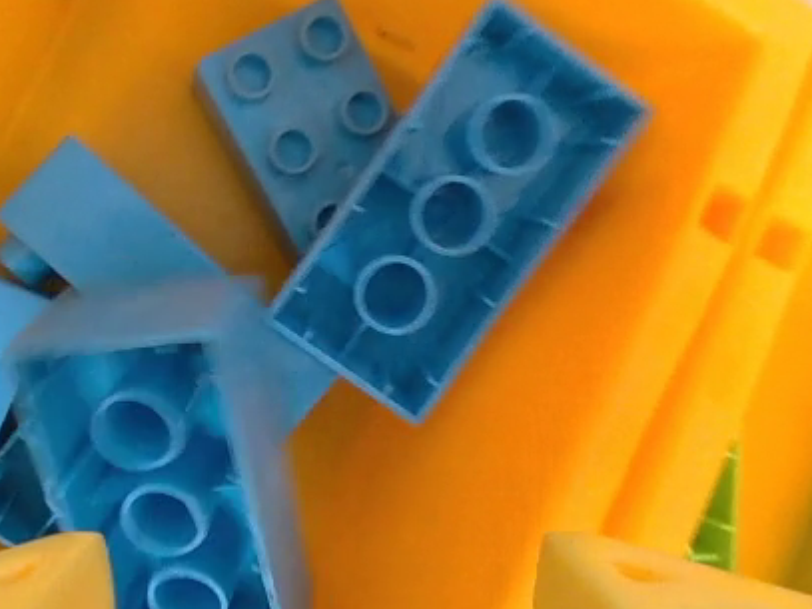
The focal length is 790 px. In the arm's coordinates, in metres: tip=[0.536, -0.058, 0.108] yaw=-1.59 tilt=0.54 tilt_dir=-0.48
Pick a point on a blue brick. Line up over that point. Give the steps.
Blue brick: at (503, 146)
Spot straight below the gripper: (278, 516)
Gap right in the image ≈ 0.041 m
Gap up in the image ≈ 0.058 m
Image right, in the arm's axes = (cos(yaw), sin(yaw)) = (cos(-1.59), sin(-1.59)) = (-0.019, -1.000)
Image up, in the arm's axes = (-sin(yaw), cos(yaw)) = (1.000, -0.019)
Move = gap right × image right + gap up × image up = 0.041 × (-0.019, -1.000) + 0.058 × (1.000, -0.019) = (0.057, -0.042) m
Target = tip + move = (0.536, -0.058) + (0.057, -0.042) = (0.593, -0.100) m
Length of the move = √(0.057² + (-0.042)²) = 0.071 m
Lined up before the move (within 0.02 m)? 0.071 ≥ 0.02, so no
